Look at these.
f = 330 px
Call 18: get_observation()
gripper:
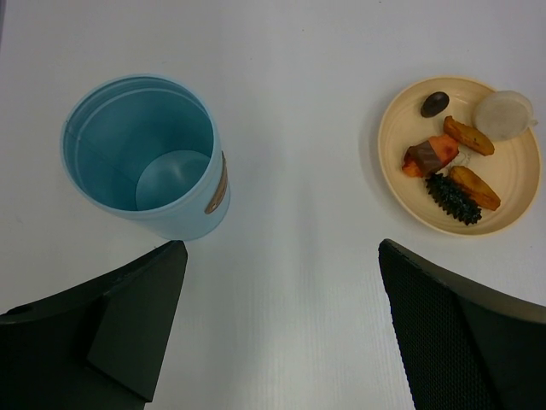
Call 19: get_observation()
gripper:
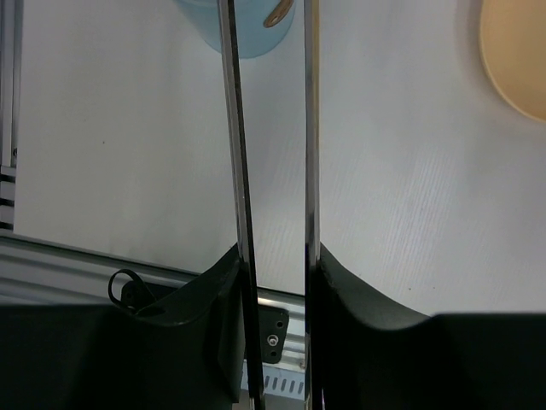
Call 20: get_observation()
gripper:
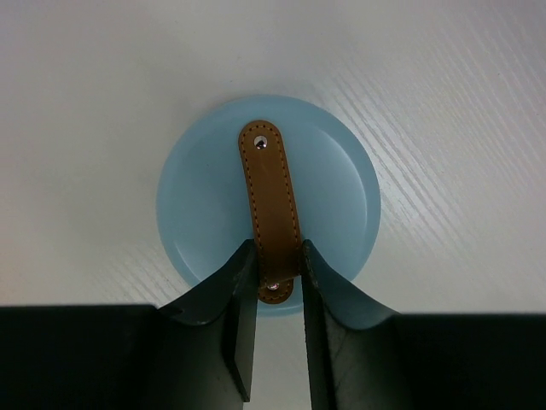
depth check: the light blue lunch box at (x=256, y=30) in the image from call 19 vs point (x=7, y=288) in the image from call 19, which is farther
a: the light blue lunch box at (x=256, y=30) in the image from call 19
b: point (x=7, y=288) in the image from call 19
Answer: b
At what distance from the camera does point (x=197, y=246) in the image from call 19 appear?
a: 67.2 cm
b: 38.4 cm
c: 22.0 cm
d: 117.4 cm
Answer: b
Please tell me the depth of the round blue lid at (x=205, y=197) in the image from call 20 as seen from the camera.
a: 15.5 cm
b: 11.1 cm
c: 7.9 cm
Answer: a
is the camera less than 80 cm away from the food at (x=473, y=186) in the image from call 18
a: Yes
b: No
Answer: a
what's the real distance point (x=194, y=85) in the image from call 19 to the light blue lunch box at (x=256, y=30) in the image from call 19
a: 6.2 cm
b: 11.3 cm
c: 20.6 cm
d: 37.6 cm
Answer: b
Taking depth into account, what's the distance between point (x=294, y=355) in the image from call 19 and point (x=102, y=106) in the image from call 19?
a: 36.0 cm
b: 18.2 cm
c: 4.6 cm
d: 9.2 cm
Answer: a
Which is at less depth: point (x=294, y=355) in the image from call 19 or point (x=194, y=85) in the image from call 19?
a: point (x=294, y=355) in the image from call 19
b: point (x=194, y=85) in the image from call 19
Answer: b
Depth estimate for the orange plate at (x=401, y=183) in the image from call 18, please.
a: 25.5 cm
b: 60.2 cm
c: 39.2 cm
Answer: c
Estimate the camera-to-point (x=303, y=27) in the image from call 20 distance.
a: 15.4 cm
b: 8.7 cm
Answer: a
